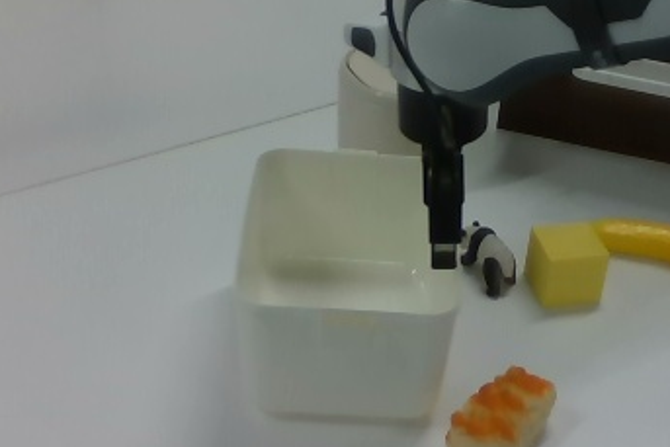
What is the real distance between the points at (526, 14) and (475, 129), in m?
0.233
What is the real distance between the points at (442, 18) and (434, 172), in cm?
22.8
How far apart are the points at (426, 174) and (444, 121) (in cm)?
6.2
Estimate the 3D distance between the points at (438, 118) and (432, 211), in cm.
7.5
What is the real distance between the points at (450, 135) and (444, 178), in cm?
3.5
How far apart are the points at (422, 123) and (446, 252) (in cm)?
11.6
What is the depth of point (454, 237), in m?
0.962
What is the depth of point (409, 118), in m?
0.953
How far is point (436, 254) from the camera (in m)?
0.993
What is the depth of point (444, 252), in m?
0.992
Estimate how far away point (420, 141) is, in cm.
95.6
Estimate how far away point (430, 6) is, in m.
0.761
